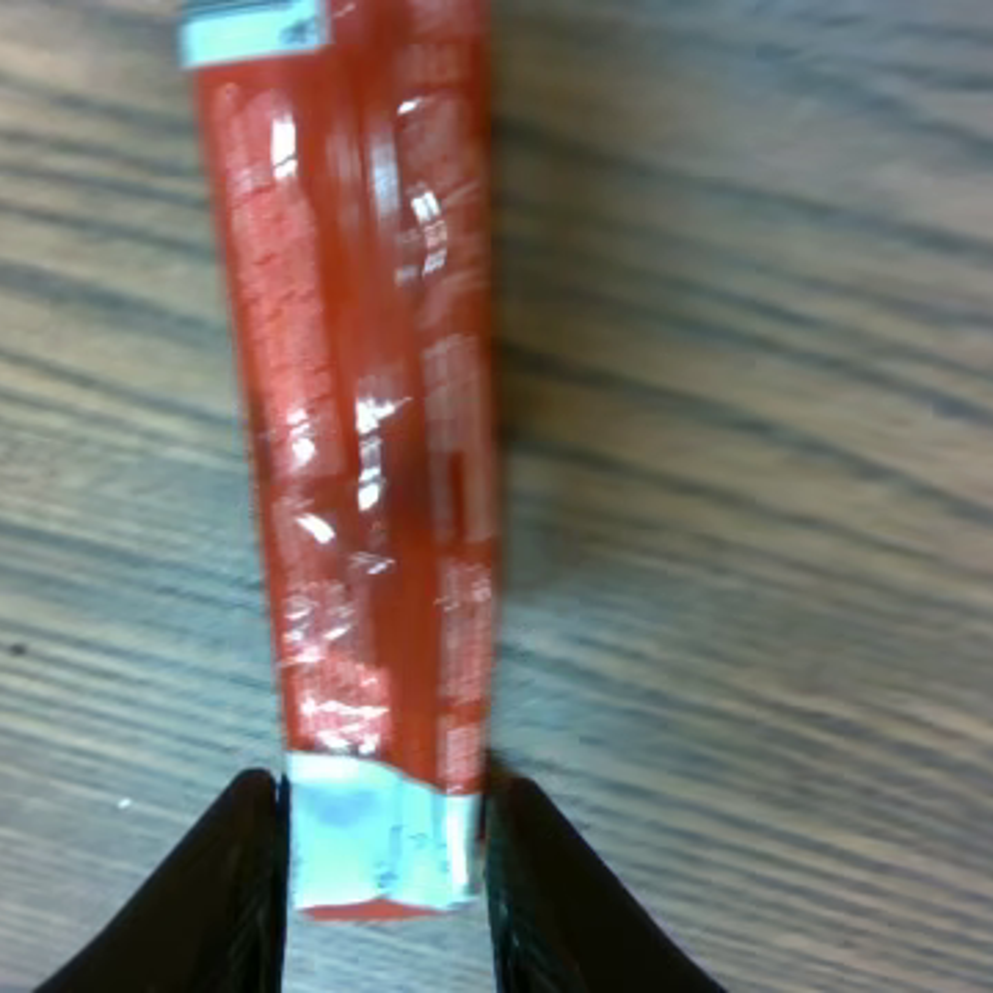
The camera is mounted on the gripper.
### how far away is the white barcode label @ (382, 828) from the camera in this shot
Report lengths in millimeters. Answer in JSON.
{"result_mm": 110}

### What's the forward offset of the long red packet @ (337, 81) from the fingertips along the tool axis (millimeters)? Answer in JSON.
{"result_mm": 25}

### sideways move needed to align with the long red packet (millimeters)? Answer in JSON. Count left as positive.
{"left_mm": 6}

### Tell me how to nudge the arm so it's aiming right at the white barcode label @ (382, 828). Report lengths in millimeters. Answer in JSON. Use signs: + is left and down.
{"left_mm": 2, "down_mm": 12}

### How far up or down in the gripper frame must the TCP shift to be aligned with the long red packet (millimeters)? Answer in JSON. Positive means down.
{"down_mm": -71}

